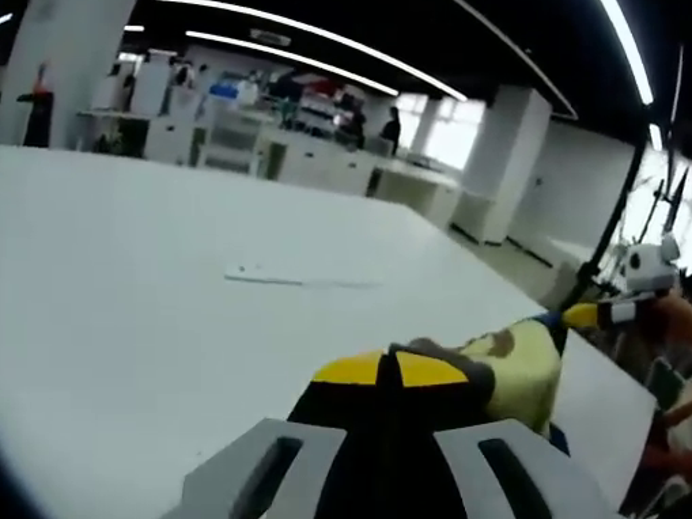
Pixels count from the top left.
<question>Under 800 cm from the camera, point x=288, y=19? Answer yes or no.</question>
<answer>Yes</answer>
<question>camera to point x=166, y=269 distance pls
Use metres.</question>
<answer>0.389 m</answer>
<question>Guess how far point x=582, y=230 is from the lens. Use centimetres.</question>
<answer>335.5 cm</answer>
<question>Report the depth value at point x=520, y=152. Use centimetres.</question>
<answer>353.3 cm</answer>
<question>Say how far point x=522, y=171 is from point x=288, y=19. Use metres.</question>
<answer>4.544 m</answer>
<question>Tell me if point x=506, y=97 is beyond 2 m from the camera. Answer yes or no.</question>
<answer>Yes</answer>
